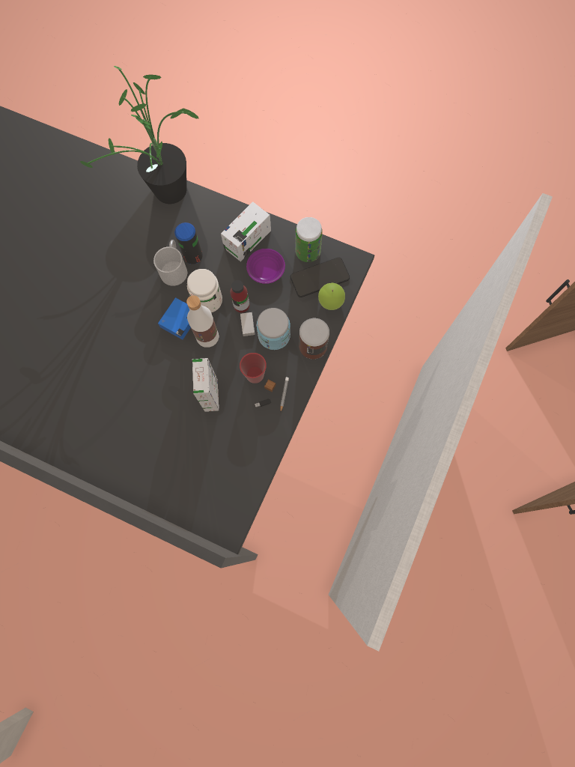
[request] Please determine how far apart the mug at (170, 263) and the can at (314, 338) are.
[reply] Somewhere around 0.48 meters.
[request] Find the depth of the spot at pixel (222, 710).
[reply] About 1.94 meters.
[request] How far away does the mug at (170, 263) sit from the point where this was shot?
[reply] 1.63 meters or so.
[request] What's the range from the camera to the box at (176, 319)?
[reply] 1.55 meters or so.
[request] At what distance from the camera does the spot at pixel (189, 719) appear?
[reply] 1.94 meters from the camera.
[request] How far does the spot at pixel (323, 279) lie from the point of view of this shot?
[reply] Depth: 1.60 meters.
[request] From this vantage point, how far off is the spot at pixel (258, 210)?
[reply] Its depth is about 1.58 meters.
